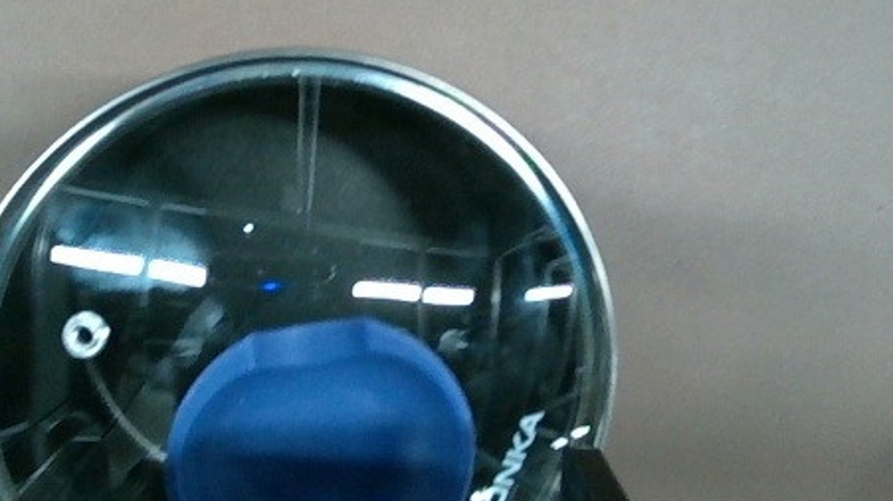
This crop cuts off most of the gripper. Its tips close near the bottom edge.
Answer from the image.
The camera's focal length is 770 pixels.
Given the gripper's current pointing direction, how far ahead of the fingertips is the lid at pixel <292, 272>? Around 0.061 m forward.
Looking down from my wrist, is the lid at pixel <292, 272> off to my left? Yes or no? yes
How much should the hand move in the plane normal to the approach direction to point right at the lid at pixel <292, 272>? It's 0.016 m left and 0.036 m up.
